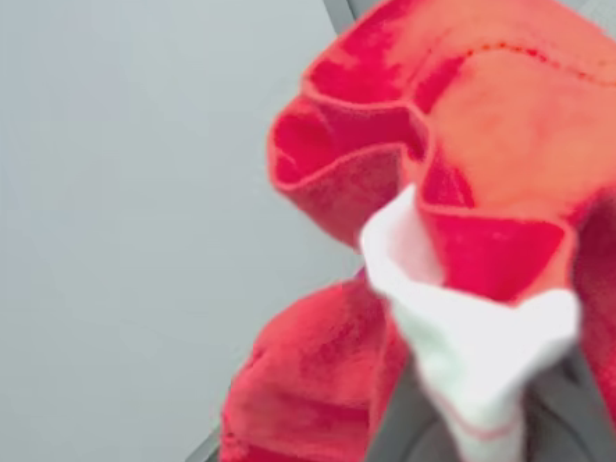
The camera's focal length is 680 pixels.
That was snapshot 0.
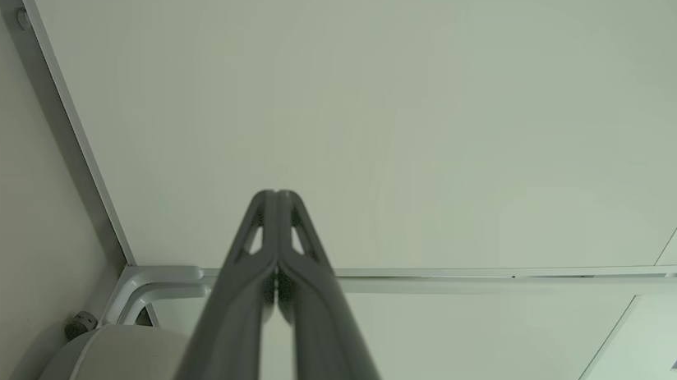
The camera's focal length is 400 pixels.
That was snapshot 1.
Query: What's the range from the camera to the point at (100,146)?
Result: Approximately 68.6 centimetres.
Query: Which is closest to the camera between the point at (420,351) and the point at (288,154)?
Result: The point at (288,154).
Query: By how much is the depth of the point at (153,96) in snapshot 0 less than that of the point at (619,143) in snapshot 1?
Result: 12.7 centimetres.
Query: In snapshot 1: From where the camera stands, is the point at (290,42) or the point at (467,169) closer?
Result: The point at (290,42).
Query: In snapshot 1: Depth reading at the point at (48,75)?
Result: Approximately 66.2 centimetres.
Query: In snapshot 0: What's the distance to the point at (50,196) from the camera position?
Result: Approximately 57.4 centimetres.
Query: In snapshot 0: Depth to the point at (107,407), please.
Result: Approximately 64.6 centimetres.
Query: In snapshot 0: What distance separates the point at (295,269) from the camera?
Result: Approximately 74.8 centimetres.
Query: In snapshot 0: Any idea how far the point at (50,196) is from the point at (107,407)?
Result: Approximately 19.5 centimetres.
